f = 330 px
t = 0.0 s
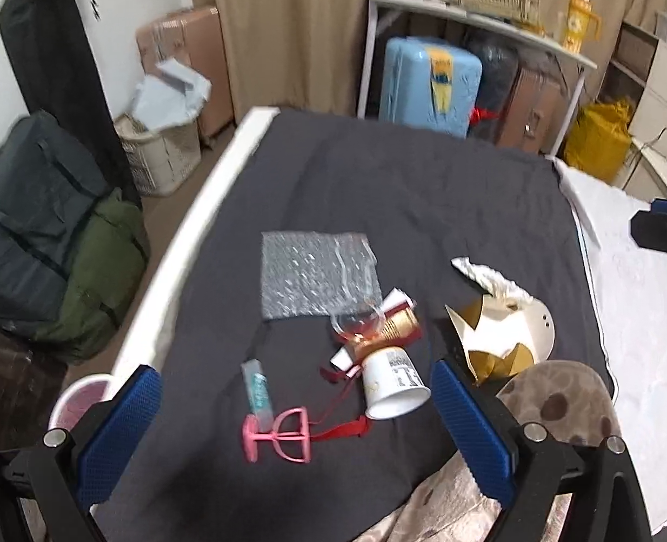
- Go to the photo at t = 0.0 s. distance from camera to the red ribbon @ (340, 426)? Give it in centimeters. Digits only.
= 32.0
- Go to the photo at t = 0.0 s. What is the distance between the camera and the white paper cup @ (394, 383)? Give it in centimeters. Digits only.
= 31.1
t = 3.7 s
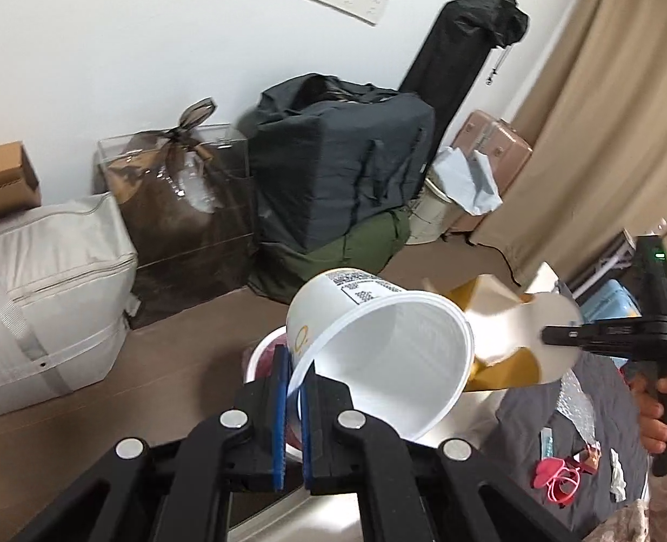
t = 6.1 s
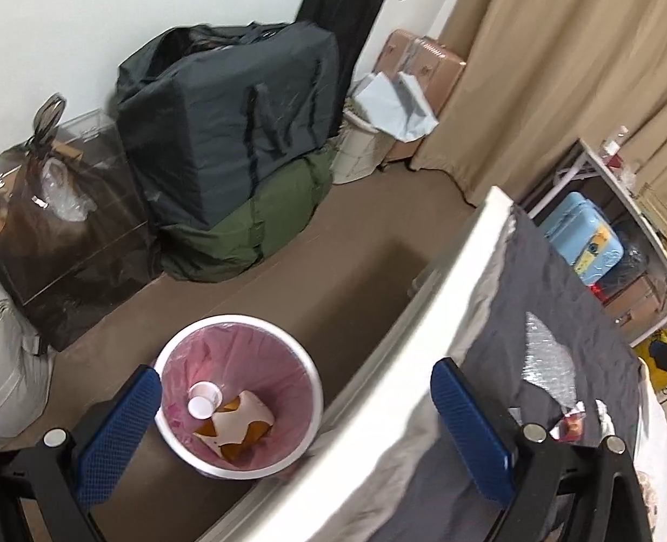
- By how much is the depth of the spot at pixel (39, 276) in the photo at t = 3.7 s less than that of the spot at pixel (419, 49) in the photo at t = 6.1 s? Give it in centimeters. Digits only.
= 81.5
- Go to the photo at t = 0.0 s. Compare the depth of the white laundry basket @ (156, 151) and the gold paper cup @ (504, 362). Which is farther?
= white laundry basket
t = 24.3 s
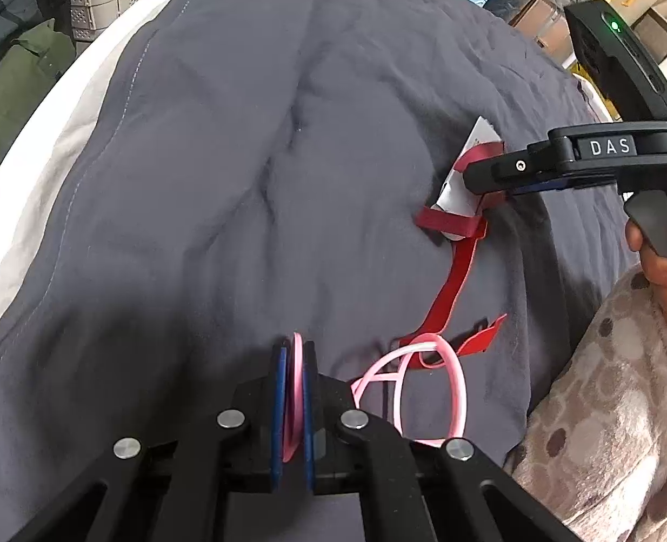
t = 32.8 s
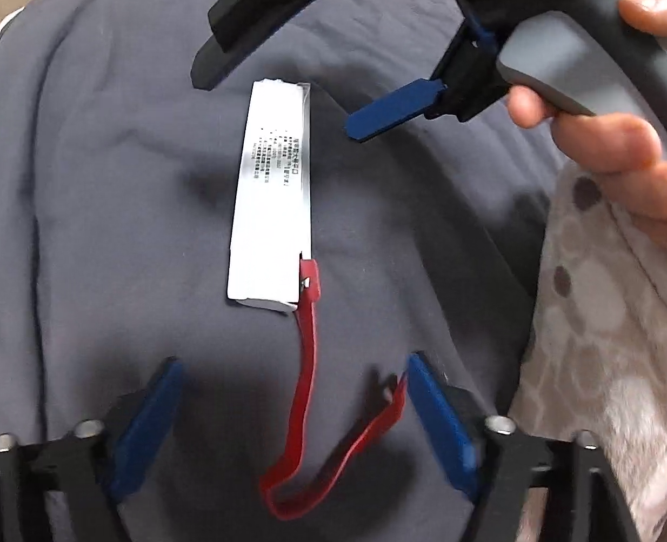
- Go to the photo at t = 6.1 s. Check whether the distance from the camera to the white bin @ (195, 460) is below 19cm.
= no
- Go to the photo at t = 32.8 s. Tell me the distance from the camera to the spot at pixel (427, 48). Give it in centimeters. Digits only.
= 25.4
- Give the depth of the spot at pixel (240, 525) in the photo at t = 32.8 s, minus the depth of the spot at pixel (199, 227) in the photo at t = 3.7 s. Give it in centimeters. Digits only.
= -50.9
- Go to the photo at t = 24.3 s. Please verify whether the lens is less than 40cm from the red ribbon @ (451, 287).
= yes
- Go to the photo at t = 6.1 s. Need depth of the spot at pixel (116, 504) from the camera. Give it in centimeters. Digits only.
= 43.7
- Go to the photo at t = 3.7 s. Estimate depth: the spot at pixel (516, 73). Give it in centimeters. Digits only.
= 134.5
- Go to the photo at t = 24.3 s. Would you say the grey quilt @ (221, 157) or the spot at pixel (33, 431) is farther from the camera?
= grey quilt @ (221, 157)
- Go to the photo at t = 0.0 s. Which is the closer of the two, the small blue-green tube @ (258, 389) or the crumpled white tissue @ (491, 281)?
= small blue-green tube
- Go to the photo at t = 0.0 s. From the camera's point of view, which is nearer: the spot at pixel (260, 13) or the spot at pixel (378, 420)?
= spot at pixel (378, 420)
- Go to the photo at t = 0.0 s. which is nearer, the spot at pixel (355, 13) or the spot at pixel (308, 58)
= spot at pixel (355, 13)
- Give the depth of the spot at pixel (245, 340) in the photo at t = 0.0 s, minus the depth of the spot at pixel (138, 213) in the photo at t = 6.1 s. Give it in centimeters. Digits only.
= -22.0
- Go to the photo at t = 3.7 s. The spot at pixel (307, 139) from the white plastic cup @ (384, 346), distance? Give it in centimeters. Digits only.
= 54.2
